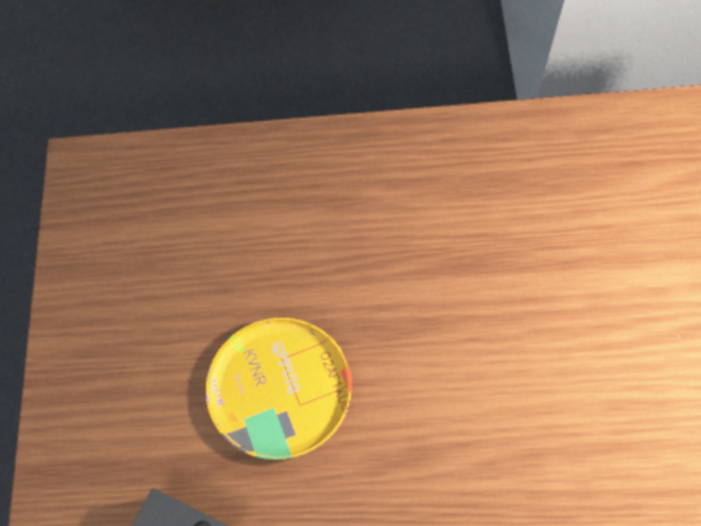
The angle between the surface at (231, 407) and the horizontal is 0°.
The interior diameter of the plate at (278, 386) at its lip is 14.7 cm.
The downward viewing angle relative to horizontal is 65°.
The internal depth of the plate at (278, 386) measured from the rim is 1.1 cm.
